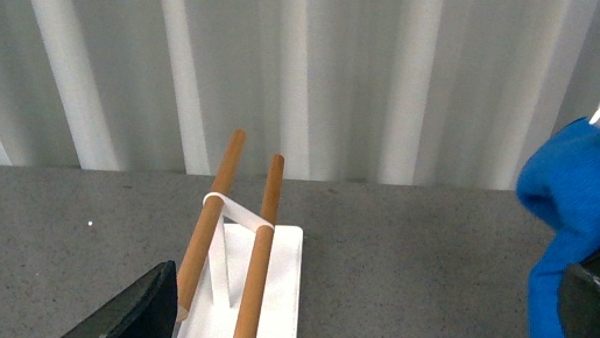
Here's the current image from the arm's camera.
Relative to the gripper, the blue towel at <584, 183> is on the right.
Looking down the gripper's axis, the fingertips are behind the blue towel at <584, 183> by 134 millimeters.
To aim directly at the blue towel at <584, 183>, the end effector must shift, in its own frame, down.
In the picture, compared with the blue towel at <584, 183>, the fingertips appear lower.
